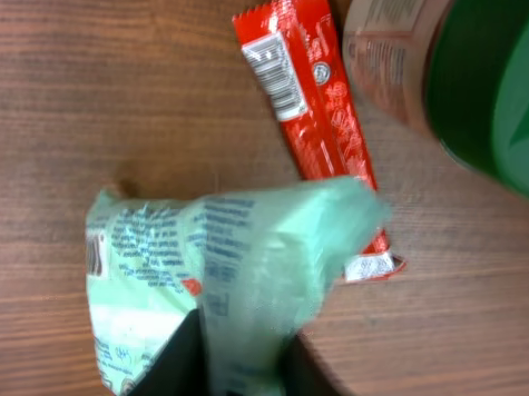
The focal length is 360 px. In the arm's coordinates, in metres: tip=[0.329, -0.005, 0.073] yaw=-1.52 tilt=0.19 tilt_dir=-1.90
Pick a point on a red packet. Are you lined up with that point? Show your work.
Red packet: at (285, 32)
Where the gripper would land: (207, 183)
Error right in the image ≈ 0.031 m
Error up in the image ≈ 0.064 m
Image right, in the arm's axes = (cos(yaw), sin(yaw)) = (cos(-1.52), sin(-1.52)) = (0.051, -0.999)
Image up, in the arm's axes = (-sin(yaw), cos(yaw)) = (0.999, 0.051)
Move = error right × image right + error up × image up = 0.031 × (0.051, -0.999) + 0.064 × (0.999, 0.051) = (0.066, -0.028) m
New position = tip + move = (0.329, -0.005) + (0.066, -0.028) = (0.395, -0.033) m
Distance to move = √(0.066² + (-0.028)²) = 0.072 m
Lined up (within 0.02 m)? 0.072 ≥ 0.02, so no
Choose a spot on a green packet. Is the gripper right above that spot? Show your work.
Green packet: at (238, 255)
Where the gripper would land: (207, 183)
Error right in the image ≈ -0.001 m
Error up in the image ≈ 0.027 m, after correcting for the viewing angle (in raw pixels, the point is below the landing spot)
Image right, in the arm's axes = (cos(yaw), sin(yaw)) = (cos(-1.52), sin(-1.52)) = (0.051, -0.999)
Image up, in the arm's axes = (-sin(yaw), cos(yaw)) = (0.999, 0.051)
Move = error right × image right + error up × image up = -0.001 × (0.051, -0.999) + 0.027 × (0.999, 0.051) = (0.027, 0.002) m
New position = tip + move = (0.329, -0.005) + (0.027, 0.002) = (0.356, -0.003) m
Distance to move = √(0.027² + 0.002²) = 0.027 m
Lined up (within 0.02 m)? 0.027 ≥ 0.02, so no
